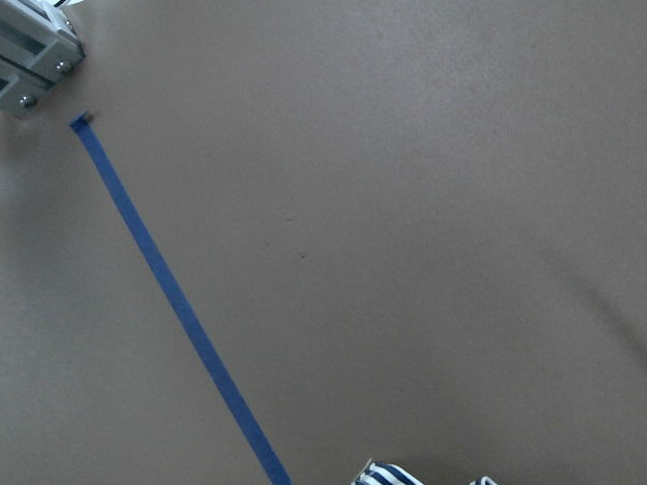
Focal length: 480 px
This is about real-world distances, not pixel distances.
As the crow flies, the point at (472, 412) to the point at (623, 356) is 6.9 centimetres.
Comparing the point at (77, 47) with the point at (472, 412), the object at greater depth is the point at (77, 47).
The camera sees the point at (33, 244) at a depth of 30.6 centimetres.
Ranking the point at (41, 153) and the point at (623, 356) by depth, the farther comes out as the point at (41, 153).
